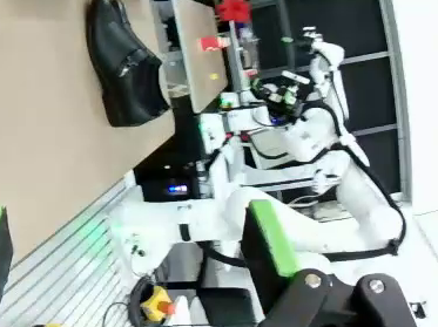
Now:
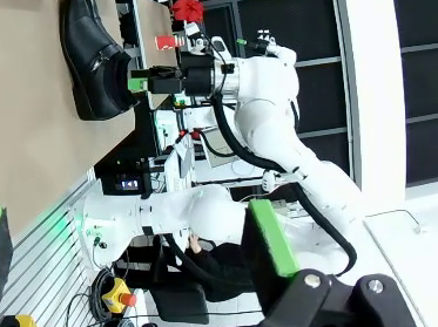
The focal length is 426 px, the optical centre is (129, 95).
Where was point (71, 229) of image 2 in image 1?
[107, 236]
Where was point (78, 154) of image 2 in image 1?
[108, 160]
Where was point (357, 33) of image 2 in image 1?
[405, 26]
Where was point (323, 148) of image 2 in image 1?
[374, 145]
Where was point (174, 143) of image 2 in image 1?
[221, 146]
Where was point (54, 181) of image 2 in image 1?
[82, 190]
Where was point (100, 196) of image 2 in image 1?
[139, 203]
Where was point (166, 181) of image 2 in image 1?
[213, 185]
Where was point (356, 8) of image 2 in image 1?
[402, 1]
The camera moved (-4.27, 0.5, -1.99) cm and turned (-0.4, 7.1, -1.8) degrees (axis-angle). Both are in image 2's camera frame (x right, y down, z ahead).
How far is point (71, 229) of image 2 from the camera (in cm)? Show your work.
Same point in image 1: (107, 236)
Lens distortion: too large to triangulate
Depth by eye ≈ 102.6 cm
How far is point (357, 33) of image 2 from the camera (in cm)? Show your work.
Same point in image 1: (405, 26)
Lens distortion: too large to triangulate
Depth by eye ≈ 390.3 cm
